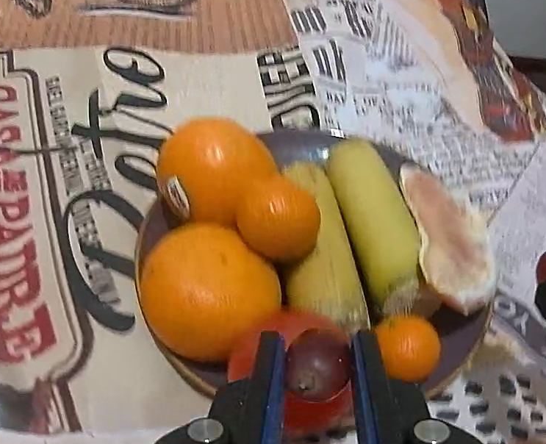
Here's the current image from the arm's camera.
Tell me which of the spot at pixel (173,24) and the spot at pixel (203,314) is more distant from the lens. the spot at pixel (173,24)
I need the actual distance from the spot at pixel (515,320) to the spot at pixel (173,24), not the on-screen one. 39.8cm
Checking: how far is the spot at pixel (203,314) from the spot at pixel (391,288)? 9.1cm
